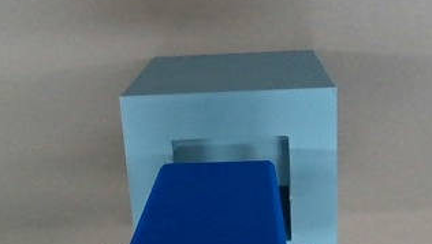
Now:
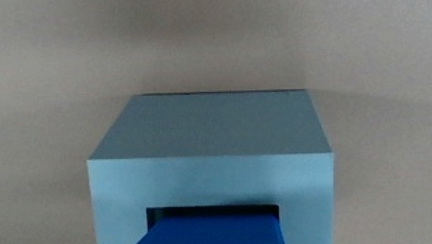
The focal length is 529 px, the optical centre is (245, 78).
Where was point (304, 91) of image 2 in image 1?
[311, 51]
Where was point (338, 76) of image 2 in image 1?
[343, 38]
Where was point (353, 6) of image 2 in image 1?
out of view
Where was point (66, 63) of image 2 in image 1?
[92, 27]
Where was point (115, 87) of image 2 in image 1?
[137, 48]
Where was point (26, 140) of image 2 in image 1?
[55, 99]
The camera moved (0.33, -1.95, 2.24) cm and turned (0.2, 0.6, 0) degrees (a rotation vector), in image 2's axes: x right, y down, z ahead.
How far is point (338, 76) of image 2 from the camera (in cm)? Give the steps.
Same point in image 1: (343, 38)
Lens distortion: small
Corrected for the turn = (343, 38) rotated by (-0.2, -0.6, 0) degrees = (337, 40)
Parallax in y = 40 - 76 = -36 px
Pixels from centre = 40 - 78 = -38 px
Depth = (focal length × move down - pixels from centre × move ahead) / parallax = (529 × (-1.95) - (-38) × 2.24) / (-36) = (-1031.55 - (-85.12)) / (-36) = -946.43 / (-36) = 26.3 cm
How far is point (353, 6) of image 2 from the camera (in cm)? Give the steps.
Same point in image 1: out of view, so can't triangulate
Estimated depth ≈ 26.0 cm
